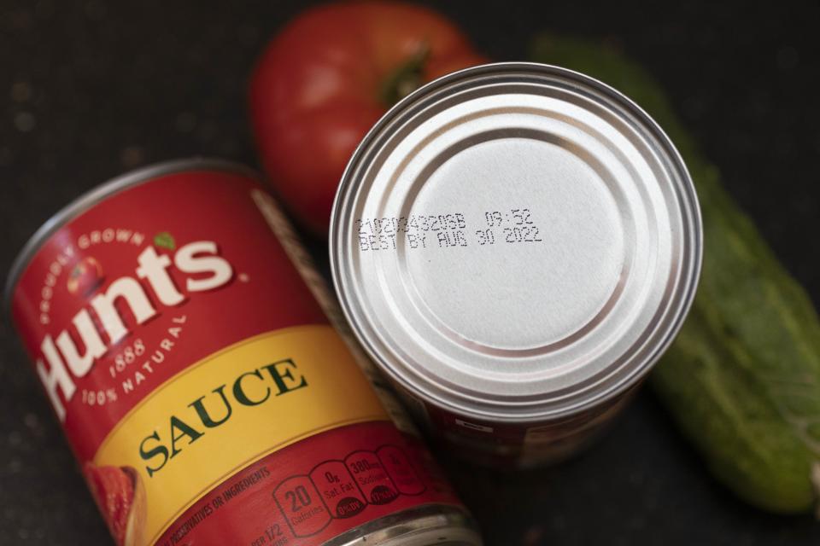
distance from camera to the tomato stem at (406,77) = 32.1 centimeters
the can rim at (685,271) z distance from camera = 24.2 centimeters
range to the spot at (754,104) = 36.9 centimeters
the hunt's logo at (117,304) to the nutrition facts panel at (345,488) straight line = 7.0 centimeters
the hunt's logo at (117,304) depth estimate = 27.3 centimeters
